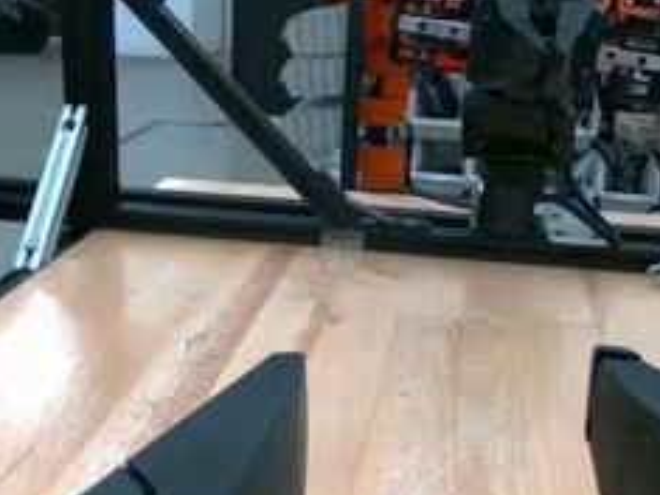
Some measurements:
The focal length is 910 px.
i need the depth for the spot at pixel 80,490 0.427m
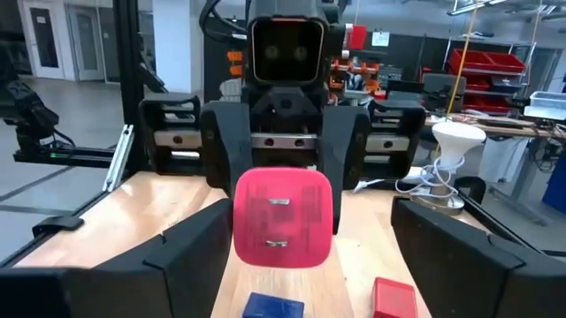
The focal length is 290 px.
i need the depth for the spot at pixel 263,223 0.093m
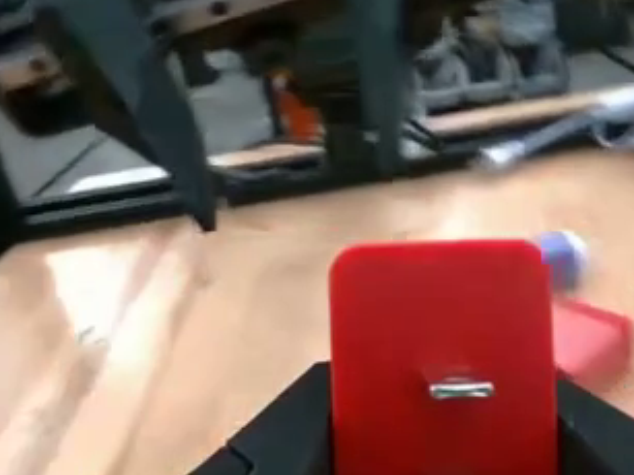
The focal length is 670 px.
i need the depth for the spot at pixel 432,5 0.208m
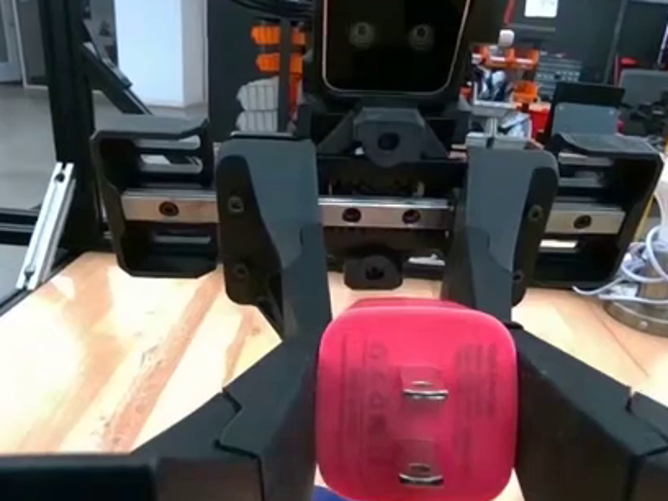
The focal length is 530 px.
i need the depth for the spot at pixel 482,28 0.166m
